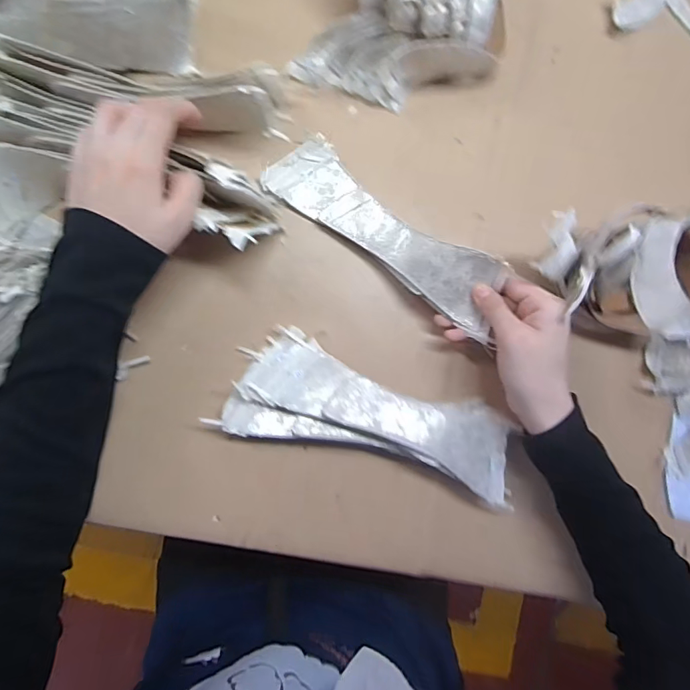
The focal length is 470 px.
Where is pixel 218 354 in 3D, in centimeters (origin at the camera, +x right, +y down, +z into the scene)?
(-10.7, 0.8, 39.7)

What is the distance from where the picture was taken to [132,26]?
35.6cm

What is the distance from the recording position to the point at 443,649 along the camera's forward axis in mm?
525

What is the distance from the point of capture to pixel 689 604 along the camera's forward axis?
0.357m

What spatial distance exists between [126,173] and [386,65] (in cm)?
22.8

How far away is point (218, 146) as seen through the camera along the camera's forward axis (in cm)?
39.3

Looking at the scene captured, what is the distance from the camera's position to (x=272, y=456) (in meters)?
0.390

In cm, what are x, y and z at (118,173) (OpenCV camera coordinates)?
(-14.9, -11.3, 31.0)

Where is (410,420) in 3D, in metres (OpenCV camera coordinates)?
(0.052, 0.059, 0.370)

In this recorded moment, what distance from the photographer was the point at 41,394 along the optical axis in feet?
1.022

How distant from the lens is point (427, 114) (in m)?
0.433

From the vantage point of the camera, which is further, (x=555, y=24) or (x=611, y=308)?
(x=555, y=24)

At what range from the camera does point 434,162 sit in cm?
43.4

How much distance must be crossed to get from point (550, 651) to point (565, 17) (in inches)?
54.88

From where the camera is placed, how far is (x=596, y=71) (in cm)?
46.1

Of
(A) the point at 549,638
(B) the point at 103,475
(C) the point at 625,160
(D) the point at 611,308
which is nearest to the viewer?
(B) the point at 103,475

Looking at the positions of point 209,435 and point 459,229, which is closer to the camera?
point 209,435

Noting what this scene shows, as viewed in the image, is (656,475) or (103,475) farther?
(656,475)

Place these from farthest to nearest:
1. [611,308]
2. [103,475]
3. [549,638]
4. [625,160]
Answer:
[549,638] > [625,160] > [611,308] > [103,475]

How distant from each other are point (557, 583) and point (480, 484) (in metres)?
0.117

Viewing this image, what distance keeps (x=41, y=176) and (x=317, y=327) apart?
0.811ft

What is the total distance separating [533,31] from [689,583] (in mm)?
498

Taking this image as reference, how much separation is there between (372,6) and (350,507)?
1.370 ft
